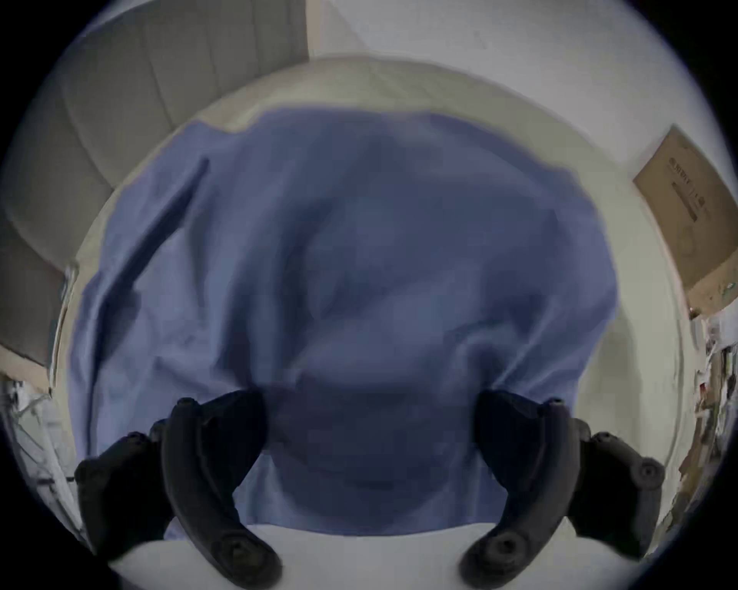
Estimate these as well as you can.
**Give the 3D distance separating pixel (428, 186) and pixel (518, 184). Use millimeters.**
About 86 mm

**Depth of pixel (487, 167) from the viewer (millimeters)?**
About 131 mm

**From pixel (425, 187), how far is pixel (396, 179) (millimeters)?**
About 18 mm

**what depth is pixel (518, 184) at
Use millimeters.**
About 132 mm

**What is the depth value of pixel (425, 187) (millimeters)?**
About 118 mm

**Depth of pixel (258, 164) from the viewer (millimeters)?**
About 122 mm

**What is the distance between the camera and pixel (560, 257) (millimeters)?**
About 113 mm

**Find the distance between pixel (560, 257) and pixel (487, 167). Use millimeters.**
About 85 mm

